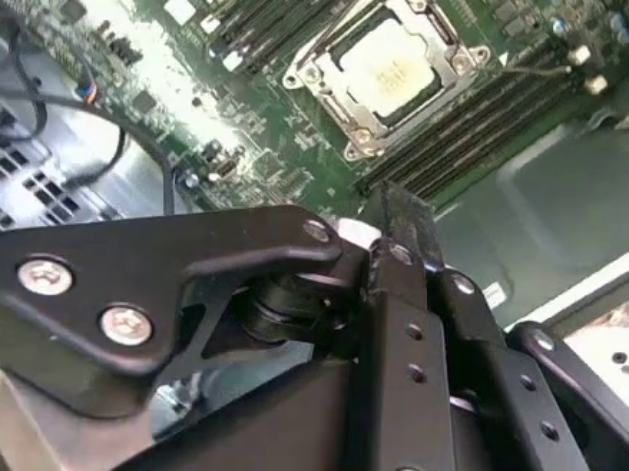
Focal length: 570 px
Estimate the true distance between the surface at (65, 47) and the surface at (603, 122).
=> 307 mm.
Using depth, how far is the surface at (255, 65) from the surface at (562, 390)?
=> 267 mm.
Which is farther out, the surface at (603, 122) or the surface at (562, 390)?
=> The surface at (603, 122).
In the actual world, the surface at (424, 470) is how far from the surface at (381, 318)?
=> 30 mm.
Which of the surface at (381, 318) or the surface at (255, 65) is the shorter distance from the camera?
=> The surface at (381, 318).
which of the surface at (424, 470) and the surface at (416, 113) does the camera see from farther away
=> The surface at (416, 113).
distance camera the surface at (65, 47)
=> 330 mm.
